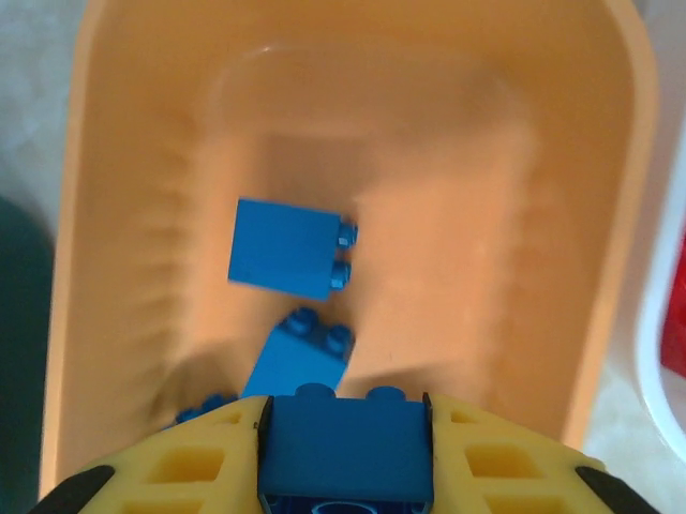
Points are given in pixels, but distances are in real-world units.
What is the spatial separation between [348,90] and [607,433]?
18.6 centimetres

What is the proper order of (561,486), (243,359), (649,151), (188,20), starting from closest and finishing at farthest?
(561,486)
(649,151)
(188,20)
(243,359)

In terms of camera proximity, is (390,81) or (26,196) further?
(26,196)

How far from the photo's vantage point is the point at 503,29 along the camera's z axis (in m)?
0.151

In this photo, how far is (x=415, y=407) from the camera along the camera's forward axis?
75mm

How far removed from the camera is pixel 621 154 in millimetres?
114

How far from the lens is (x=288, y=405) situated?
0.075 m

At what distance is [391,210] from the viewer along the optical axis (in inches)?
7.08

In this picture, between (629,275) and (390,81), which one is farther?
(390,81)

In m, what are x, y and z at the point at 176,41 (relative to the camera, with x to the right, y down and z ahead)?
(-0.062, -0.082, 0.155)

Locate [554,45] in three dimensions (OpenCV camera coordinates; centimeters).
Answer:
(7.2, -7.4, 14.2)

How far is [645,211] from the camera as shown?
4.42 inches

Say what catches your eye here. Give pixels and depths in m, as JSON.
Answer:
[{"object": "blue brick", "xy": [343, 439], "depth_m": 0.069}]

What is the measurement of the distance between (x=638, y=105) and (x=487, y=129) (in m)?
0.066

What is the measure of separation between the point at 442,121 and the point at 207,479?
0.155 meters

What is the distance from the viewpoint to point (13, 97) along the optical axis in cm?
19.8

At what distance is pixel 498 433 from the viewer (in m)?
0.068

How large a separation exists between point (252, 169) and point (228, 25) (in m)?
0.057
